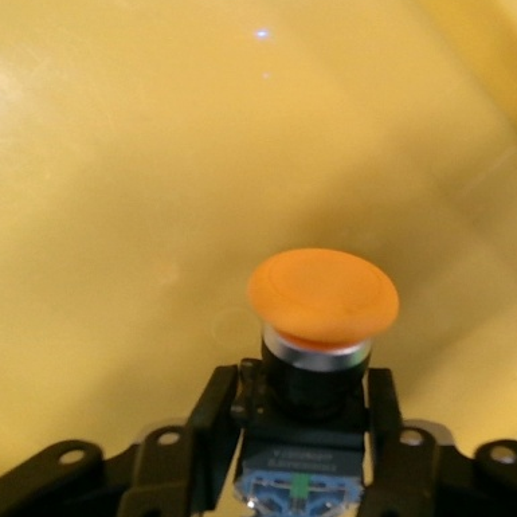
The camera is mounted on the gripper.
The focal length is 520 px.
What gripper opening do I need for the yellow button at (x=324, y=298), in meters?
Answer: 0.038 m
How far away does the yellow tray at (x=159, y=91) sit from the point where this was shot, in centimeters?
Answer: 14.5 cm
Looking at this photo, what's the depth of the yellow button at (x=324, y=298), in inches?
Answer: 5.2 in
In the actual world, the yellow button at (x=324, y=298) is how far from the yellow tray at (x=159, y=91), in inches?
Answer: 2.9 in
